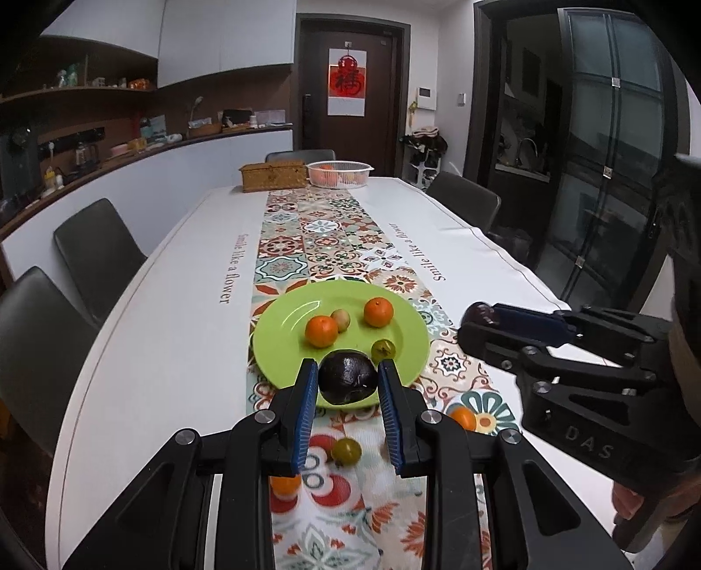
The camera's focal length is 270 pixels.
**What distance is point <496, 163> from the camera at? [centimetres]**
178.3 cm

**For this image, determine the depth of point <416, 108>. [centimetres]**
190.4 cm

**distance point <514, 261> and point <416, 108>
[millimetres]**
2094 mm

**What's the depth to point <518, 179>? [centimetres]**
184.3 cm

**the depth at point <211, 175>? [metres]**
1.664 m

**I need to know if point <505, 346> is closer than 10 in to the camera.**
yes

